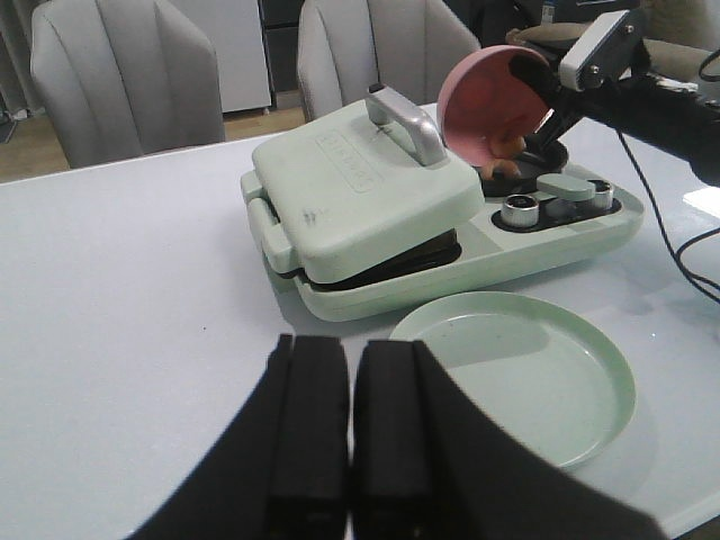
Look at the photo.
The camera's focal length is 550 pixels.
Measured from the camera, the surface at [86, 78] is 152 cm away.
Between the surface at [331, 196] and the surface at [116, 155], the greater distance from the camera belongs to the surface at [116, 155].
In camera coordinates, the surface at [264, 309] has a depth of 53 cm.
Measured point to point, the surface at [370, 128] and the surface at [86, 78] are 127 cm apart.
The range from the camera to the surface at [370, 128] is 56 cm.
From the lens, the surface at [488, 106] is about 63 cm away.
The real-world distance between the surface at [116, 155] and the surface at [331, 196] is approximately 136 cm.
